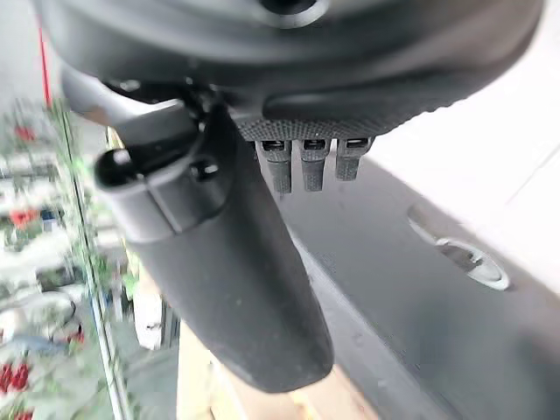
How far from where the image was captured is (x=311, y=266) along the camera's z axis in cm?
40.1

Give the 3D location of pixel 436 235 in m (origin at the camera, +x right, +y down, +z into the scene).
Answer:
(0.346, 0.031, 0.571)

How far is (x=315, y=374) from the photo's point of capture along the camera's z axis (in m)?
0.094

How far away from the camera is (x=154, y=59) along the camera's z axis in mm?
44

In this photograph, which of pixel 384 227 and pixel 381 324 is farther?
pixel 384 227

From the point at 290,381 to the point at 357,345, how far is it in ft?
0.848

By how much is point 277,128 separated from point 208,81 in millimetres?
29

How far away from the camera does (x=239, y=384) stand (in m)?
0.337

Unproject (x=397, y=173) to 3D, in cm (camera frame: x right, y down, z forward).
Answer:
(28.4, -11.4, 61.8)

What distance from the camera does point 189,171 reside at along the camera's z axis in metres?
0.053

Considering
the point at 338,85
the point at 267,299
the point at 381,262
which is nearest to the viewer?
the point at 338,85

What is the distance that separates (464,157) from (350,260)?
32.0cm

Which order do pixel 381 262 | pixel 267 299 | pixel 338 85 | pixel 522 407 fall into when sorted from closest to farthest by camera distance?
1. pixel 338 85
2. pixel 267 299
3. pixel 522 407
4. pixel 381 262

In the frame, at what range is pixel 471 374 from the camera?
1.031ft

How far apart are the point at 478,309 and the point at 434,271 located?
8.3 cm

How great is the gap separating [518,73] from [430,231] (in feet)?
1.035

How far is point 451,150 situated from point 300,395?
52.2 centimetres

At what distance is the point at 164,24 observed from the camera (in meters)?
0.039

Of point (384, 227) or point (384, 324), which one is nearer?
point (384, 324)

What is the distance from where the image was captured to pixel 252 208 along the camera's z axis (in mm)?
64

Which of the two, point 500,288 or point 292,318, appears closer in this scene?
point 292,318

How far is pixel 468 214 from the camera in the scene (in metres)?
0.519

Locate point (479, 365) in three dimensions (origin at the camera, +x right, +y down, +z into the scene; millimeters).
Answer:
(255, 181, 328)
